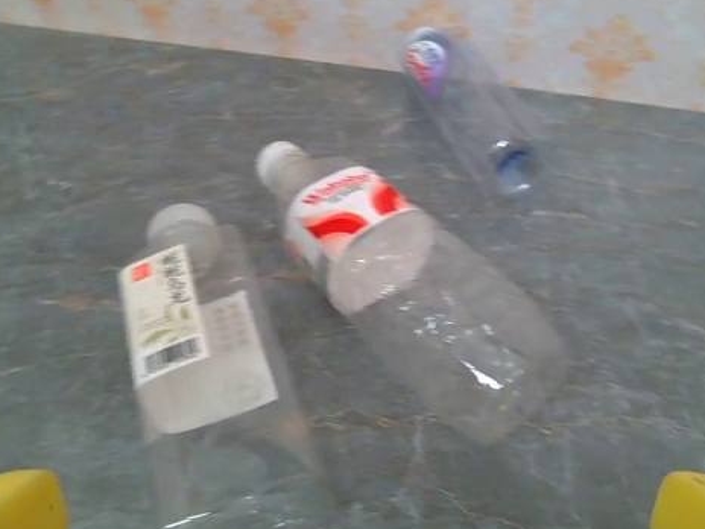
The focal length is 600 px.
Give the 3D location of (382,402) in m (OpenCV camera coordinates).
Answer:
(0.015, 0.069, 0.299)

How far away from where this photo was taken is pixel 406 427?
11.32 inches

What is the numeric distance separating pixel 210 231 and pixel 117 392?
0.103 metres

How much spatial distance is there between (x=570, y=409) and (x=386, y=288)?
0.358 feet

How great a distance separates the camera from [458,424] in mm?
275

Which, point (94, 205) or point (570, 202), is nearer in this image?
point (570, 202)

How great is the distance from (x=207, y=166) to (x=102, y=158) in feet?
0.289

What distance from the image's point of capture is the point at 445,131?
1.337 ft

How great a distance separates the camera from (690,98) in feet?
1.484

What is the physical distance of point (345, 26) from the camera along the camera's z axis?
52.1 centimetres

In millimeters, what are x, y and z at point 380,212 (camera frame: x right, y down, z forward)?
(14, -27, 305)

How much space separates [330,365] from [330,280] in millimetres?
47

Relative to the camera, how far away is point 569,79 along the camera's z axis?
47.9 cm

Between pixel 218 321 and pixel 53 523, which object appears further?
pixel 218 321

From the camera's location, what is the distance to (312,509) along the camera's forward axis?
26.3 centimetres

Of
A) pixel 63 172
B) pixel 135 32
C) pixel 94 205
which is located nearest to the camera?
pixel 94 205

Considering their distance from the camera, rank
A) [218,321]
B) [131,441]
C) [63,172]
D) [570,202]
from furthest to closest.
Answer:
[63,172]
[570,202]
[218,321]
[131,441]

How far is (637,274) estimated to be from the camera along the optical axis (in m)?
0.345

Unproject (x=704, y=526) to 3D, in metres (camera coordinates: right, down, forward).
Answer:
(0.049, 0.036, 0.080)

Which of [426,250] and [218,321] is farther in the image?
[218,321]

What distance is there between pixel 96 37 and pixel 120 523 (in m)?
0.519

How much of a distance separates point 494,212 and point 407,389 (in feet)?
0.481

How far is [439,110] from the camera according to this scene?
416 millimetres
